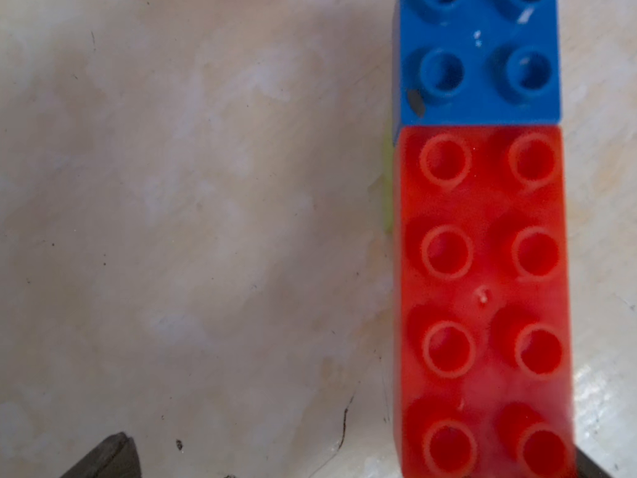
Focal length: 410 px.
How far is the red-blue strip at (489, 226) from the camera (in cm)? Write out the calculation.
True size ≈ 3.1 cm
Edges: (395, 230), (565, 224)
Size in pixels = √((565 − 395)² + (230 − 224)²) = 170 px
Distance from the camera = focal length × true size ÷ size in pixels = 410 × 3.1 ÷ 170 = 7.5 cm
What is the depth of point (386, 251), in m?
0.14
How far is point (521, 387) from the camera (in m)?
0.08
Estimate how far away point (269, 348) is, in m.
0.14
